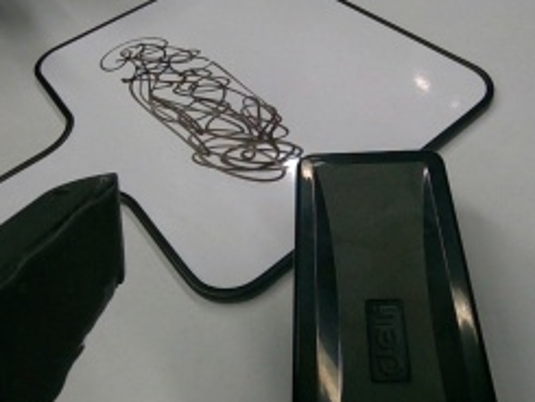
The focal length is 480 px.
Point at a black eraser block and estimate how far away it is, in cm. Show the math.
Position in the image: (387, 341)
Endpoints: (295, 284), (468, 284)
Span in the image = 468 − 295 = 173 px
Actual span ≈ 4.7 cm
Depth = focal length × actual span ÷ span in the image = 480 × 4.7 ÷ 173 = 13.0 cm
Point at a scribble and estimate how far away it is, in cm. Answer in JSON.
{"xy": [230, 127], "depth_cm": 21.8}
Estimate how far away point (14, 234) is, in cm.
6.7
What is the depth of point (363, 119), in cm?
21.1
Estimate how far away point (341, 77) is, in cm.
23.1
